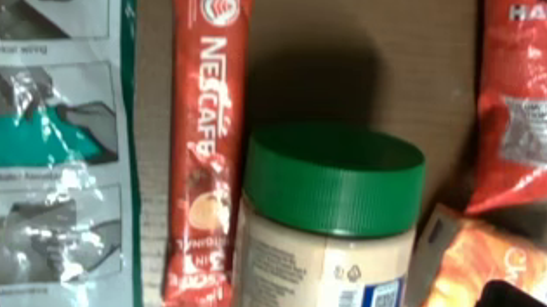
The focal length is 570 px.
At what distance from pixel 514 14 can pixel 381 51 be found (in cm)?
5.4

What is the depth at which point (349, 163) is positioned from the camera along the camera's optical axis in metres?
0.19

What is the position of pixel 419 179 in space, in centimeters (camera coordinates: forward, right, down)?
(20.2, 5.0, 0.9)

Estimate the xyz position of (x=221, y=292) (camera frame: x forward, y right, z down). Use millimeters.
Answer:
(250, -23, 60)

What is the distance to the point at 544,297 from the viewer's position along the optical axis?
276 millimetres

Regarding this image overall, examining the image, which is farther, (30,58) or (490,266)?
(490,266)

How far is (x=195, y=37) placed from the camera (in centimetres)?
20.8

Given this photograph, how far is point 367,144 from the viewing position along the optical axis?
0.22 m

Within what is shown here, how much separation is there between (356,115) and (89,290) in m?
0.13

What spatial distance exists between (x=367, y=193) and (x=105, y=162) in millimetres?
97

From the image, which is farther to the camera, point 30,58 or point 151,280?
point 151,280

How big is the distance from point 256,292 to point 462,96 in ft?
0.44

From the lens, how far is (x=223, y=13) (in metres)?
0.21

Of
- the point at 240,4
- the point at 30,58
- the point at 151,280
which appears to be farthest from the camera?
the point at 151,280

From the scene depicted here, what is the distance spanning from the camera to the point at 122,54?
0.21 metres

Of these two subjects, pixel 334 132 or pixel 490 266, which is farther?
pixel 490 266

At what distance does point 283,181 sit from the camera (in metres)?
0.19

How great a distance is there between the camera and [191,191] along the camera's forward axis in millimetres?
229

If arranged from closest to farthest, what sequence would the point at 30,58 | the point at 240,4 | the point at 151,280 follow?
1. the point at 30,58
2. the point at 240,4
3. the point at 151,280

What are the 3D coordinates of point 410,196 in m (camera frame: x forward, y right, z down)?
(0.198, 0.046, 0.014)

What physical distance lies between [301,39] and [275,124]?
0.122 ft

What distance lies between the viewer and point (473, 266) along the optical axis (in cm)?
25.9

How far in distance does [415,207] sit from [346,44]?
0.08m
